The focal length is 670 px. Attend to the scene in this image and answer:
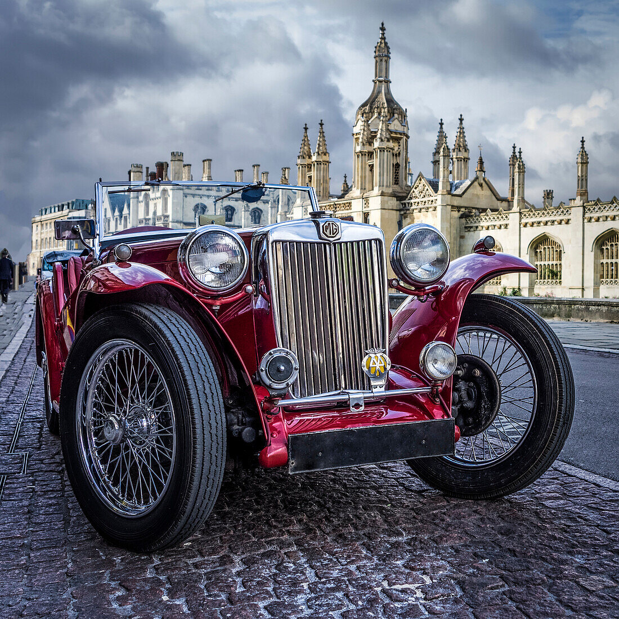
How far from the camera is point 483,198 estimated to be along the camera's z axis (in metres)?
52.6

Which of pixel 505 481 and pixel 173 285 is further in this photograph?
pixel 505 481

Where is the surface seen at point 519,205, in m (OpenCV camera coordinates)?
(14.43, -7.15, 46.09)

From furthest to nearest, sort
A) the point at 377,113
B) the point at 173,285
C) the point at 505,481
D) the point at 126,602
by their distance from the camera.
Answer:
the point at 377,113 > the point at 505,481 > the point at 173,285 > the point at 126,602

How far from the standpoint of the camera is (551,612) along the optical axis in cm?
237

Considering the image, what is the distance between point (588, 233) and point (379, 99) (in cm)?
2421

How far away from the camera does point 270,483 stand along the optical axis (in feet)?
12.9

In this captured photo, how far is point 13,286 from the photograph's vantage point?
1282 inches

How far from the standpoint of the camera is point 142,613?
2361mm

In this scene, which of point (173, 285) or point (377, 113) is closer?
point (173, 285)

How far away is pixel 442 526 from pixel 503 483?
0.50 metres

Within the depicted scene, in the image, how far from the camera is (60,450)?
15.3 ft

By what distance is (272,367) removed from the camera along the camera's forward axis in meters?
2.96

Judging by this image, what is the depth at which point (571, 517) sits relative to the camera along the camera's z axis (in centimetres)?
334

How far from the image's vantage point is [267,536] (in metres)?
3.08

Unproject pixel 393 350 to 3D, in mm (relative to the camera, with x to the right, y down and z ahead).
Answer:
(451, 219, 3590)

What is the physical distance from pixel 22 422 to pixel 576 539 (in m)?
4.44

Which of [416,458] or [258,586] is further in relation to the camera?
[416,458]

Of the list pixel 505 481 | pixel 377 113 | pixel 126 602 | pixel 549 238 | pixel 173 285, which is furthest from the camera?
pixel 377 113

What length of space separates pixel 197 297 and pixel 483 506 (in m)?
1.84

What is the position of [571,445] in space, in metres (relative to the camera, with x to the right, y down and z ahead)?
(1.93, 1.00, 4.93)

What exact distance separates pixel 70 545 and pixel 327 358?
56.2 inches

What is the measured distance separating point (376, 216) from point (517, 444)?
49.0 m
